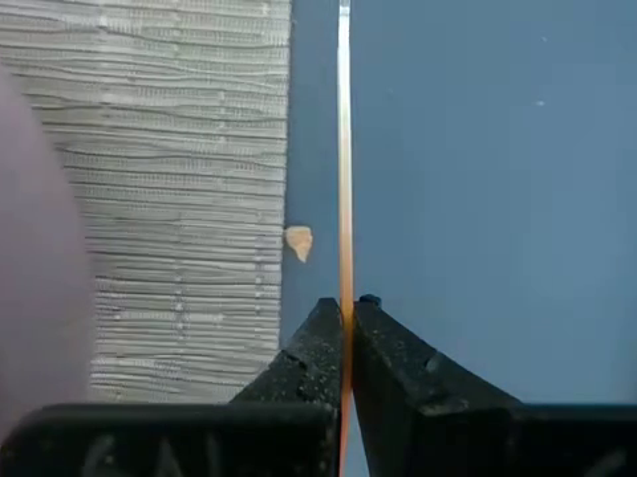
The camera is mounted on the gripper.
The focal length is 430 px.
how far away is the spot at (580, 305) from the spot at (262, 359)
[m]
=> 0.100 m
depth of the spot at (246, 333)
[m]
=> 0.134 m
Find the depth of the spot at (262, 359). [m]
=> 0.136 m
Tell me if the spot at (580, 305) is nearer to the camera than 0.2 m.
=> yes
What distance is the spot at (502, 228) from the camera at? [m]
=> 0.129 m
